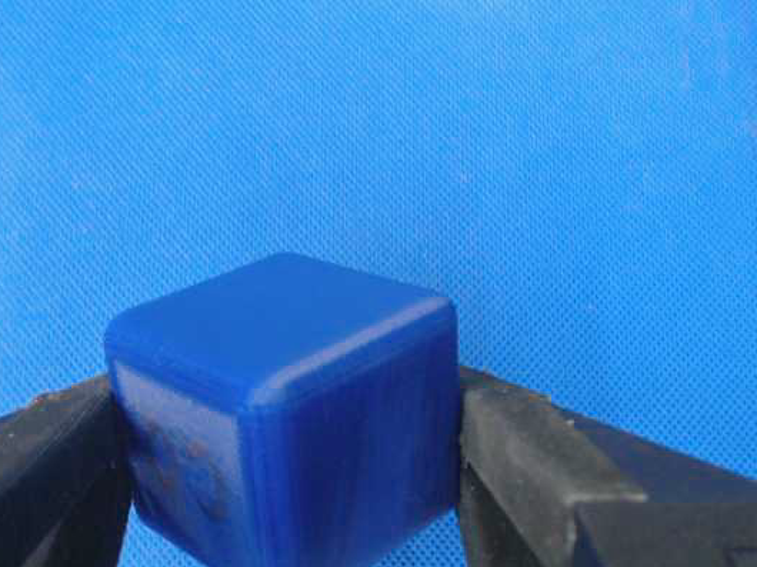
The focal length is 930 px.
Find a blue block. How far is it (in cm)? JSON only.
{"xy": [286, 386], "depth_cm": 11.2}
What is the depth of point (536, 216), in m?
0.202
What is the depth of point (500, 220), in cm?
20.2
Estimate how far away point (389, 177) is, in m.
0.204
